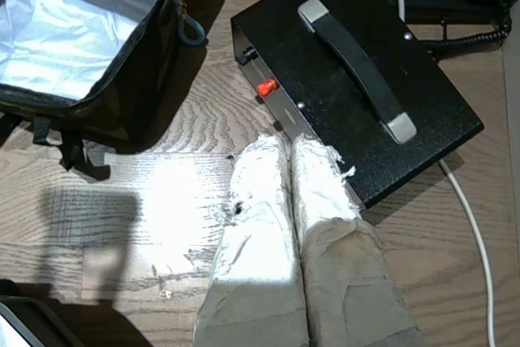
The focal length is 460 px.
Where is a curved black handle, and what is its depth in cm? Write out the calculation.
Position in the image: (320, 20)
Opposite edges: (307, 1), (412, 137)
Size in the image = sqrt((412 - 307)^2 + (137 - 1)^2) = 172 px
Physical size: about 20.3 cm
Depth = focal length * physical size / size in the image = 460 * 20.3 / 172 = 54.3 cm
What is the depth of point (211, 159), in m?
0.672
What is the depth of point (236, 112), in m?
0.684
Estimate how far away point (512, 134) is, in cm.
65.6
